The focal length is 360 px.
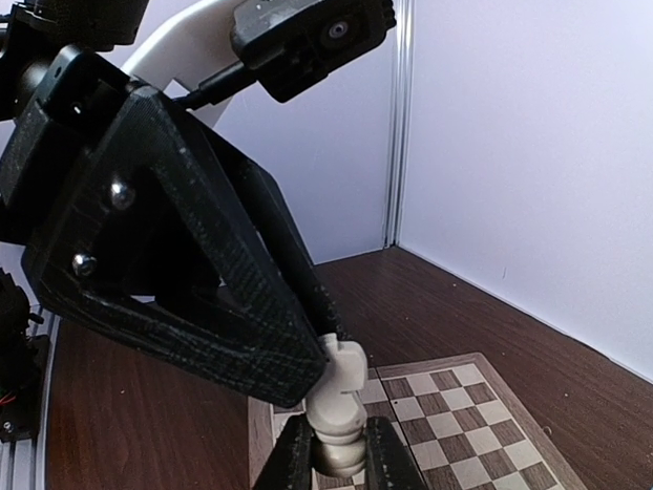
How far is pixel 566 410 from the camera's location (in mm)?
329

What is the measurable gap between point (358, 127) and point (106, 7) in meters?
0.65

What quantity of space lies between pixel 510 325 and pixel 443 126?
41.0cm

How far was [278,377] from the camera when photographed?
0.07 metres

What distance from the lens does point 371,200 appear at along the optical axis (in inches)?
31.55

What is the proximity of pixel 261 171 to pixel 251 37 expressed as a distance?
49mm

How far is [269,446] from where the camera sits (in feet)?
0.93

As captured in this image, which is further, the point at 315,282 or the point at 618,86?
the point at 618,86

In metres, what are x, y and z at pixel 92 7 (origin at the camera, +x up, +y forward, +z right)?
(0.097, 0.101, -0.096)

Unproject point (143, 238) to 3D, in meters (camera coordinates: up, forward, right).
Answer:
(0.002, 0.086, -0.049)

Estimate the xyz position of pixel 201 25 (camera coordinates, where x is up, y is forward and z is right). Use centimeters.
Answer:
(7.2, 9.7, -4.1)

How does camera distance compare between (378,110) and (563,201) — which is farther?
(378,110)

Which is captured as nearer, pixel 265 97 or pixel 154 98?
pixel 154 98

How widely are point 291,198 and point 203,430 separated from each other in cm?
46.6

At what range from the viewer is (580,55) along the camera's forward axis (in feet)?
1.30

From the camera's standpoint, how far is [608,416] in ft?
1.01

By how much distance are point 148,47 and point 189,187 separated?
2.41 inches

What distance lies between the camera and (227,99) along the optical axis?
0.12 m

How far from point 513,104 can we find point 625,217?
26.9 centimetres

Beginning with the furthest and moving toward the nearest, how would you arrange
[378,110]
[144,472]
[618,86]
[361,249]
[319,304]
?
1. [361,249]
2. [378,110]
3. [618,86]
4. [144,472]
5. [319,304]

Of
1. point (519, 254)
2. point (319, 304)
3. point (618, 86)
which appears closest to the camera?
point (319, 304)

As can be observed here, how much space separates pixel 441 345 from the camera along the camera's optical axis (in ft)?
1.53

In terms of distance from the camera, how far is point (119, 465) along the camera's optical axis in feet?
0.85
